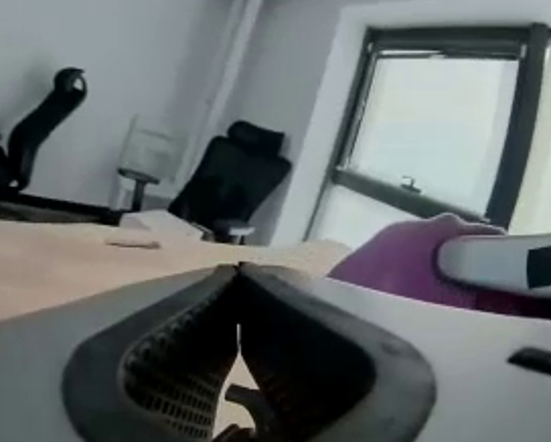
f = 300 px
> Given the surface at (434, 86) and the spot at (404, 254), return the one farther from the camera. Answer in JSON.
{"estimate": "surface at (434, 86)"}
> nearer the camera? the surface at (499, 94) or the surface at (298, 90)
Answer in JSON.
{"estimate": "surface at (499, 94)"}
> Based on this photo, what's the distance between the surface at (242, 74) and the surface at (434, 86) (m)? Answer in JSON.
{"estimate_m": 1.25}
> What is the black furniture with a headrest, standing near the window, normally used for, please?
It is normally used for sitting on, such as while working at a desk.
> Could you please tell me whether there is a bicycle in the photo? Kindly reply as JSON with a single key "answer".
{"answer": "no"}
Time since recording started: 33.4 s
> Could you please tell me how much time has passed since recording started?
33.4 seconds
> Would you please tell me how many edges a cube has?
A cube has twelve edges.
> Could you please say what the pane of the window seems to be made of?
The pane seems to be made of glass.
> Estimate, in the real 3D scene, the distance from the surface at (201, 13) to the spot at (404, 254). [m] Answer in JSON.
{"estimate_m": 2.30}
